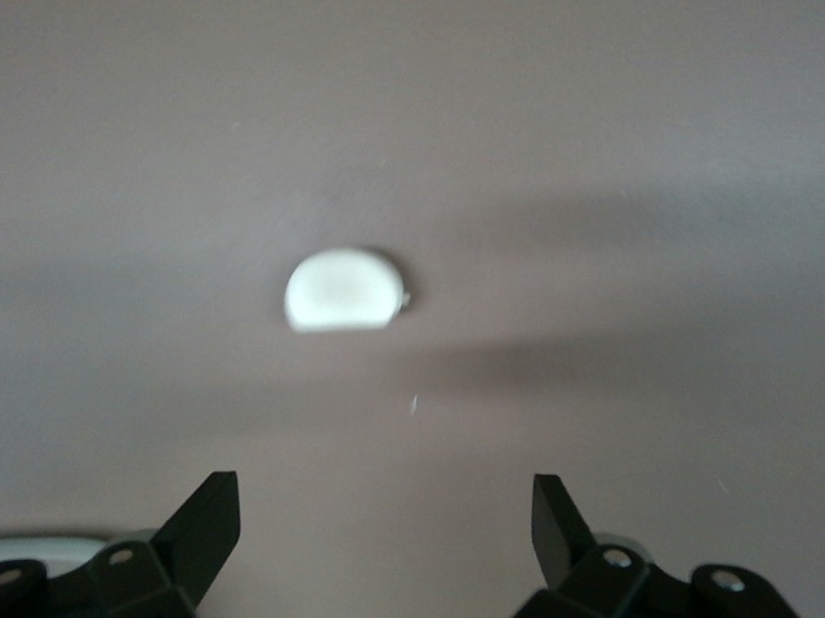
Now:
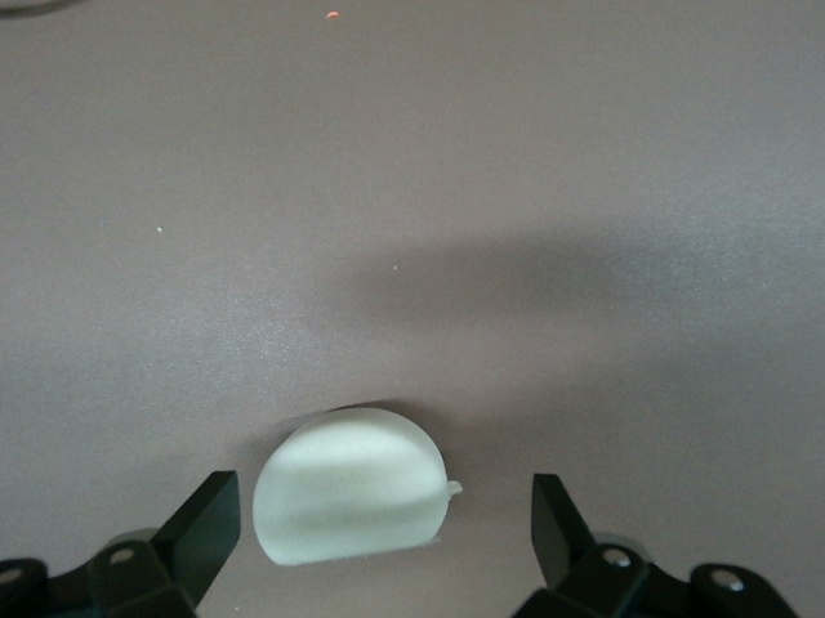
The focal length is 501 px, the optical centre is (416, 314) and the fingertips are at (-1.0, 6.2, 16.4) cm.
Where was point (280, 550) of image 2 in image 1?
[297, 315]
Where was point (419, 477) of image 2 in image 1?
[382, 289]
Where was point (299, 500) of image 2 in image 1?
[312, 293]
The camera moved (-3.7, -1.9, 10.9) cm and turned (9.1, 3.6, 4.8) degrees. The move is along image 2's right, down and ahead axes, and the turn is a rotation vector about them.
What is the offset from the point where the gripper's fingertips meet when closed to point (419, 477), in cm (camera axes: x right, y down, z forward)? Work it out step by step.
Match in image 1: (382, 289)
Lens distortion: small
Without the rotation = (382, 289) rotated by (-9.1, -3.6, -4.8) degrees = (351, 373)
Shift in y = 373 − 477 = -104 px
Pixels from centre = 373 − 314 = 59 px
Depth = (focal length × move down − pixels from centre × move ahead) / shift = (501 × (-1.9) − 59 × 10.9) / (-104) = (-951.9 − 643.1) / (-104) = -1595 / (-104) = 15.3 cm
Right of the camera = (x − centre x) × depth / focal length = (419 − 416) × 15.3 / 501 = 0.1 cm
Down from the camera = (y − centre y) × depth / focal length = (477 − 314) × 15.3 / 501 = 5.0 cm
Offset = (right, down, depth) − fingertips = (0.1, 5.0, 15.3) − (-1.0, 6.2, 16.4) = (1.1, -1.2, -1.1) cm
Is that point where the fingertips would close? maybe
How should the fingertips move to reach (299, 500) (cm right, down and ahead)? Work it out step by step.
Match in image 1: (312, 293)
Lens distortion: small
Without the rotation = (312, 293) rotated by (-9.1, -3.6, -4.8) degrees = (280, 383)
Shift in y = 383 − 500 = -117 px
Pixels from centre = 383 − 314 = 69 px
Depth = (focal length × move down − pixels from centre × move ahead) / shift = (501 × (-1.9) − 69 × 10.9) / (-117) = (-951.9 − 752.1) / (-117) = -1704 / (-117) = 14.6 cm
Right of the camera = (x − centre x) × depth / focal length = (299 − 416) × 14.6 / 501 = -3.4 cm
Down from the camera = (y − centre y) × depth / focal length = (500 − 314) × 14.6 / 501 = 5.4 cm
Offset = (right, down, depth) − fingertips = (-3.4, 5.4, 14.6) − (-1.0, 6.2, 16.4) = (-2.4, -0.8, -1.8) cm
Is that point where the fingertips would close? maybe
